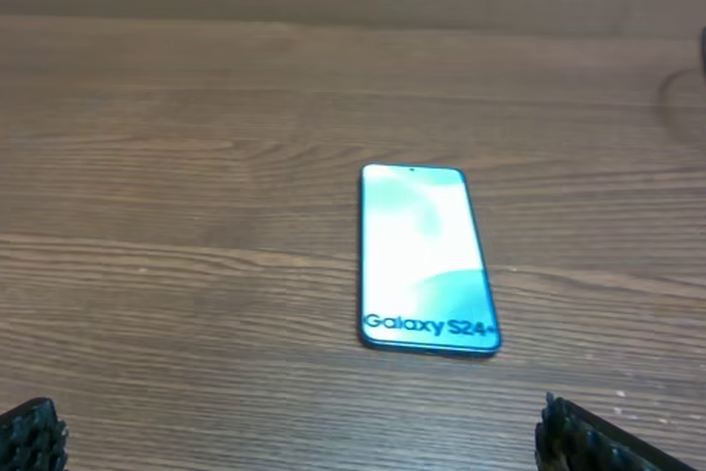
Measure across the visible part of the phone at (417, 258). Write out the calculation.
True span ≈ 7.3 cm
Edge pixels: (362, 258), (482, 259)
Apparent span = √((482 − 362)² + (259 − 258)²) = 120 px
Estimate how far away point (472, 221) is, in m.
0.308
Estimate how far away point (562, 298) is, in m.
0.275
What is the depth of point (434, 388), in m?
0.238
